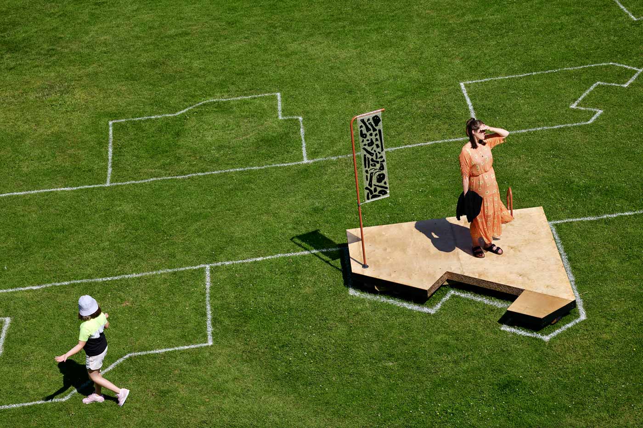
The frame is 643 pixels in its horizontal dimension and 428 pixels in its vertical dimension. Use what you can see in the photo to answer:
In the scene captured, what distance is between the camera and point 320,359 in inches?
504

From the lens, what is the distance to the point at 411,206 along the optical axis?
15.7 meters

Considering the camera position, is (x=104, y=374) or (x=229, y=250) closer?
(x=104, y=374)

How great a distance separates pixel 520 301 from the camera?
1277cm

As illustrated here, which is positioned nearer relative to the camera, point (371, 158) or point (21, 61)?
point (371, 158)

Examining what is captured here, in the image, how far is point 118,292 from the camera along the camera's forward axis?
14.6 meters

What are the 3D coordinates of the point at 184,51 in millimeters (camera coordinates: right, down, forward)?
(-4251, -5042, 22141)

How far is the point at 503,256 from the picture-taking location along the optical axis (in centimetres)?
1356

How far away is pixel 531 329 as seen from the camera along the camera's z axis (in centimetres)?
1277

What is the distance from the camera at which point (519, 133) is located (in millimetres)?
17328

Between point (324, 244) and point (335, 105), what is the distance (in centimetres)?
540

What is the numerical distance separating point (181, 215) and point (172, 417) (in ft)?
18.0

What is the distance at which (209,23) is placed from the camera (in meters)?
23.4

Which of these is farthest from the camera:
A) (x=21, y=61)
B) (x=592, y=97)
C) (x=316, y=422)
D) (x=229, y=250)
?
(x=21, y=61)

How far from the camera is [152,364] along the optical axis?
13070 millimetres

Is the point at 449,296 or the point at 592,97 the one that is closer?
the point at 449,296

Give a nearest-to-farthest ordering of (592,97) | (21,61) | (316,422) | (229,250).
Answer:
1. (316,422)
2. (229,250)
3. (592,97)
4. (21,61)

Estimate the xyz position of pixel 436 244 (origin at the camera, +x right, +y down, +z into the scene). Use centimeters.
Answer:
(225, 60, 1405)

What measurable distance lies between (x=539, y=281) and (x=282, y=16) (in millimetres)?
13864

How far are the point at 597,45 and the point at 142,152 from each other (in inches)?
504

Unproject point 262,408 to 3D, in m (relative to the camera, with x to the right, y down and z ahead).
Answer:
(-1.00, 3.32, 12.15)

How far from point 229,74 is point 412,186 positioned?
7472 millimetres

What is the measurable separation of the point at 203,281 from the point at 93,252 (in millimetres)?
2847
